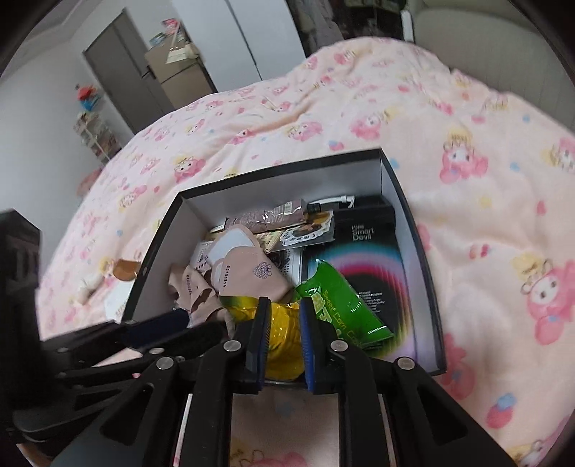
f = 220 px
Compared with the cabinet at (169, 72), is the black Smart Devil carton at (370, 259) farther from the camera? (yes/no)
No

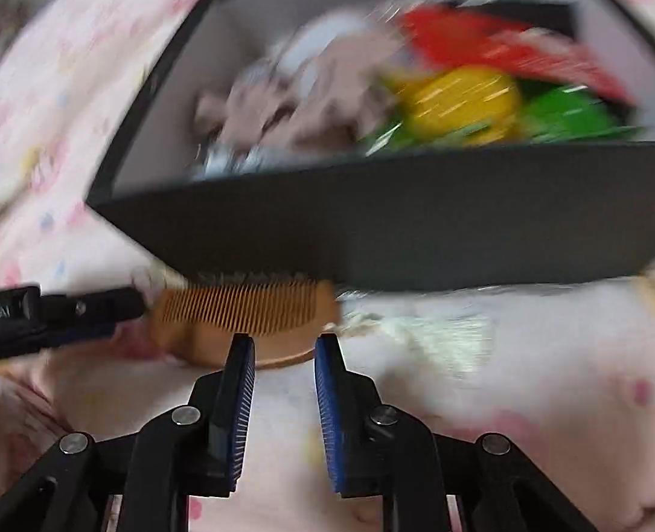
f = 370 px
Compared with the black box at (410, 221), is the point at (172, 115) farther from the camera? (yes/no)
Yes

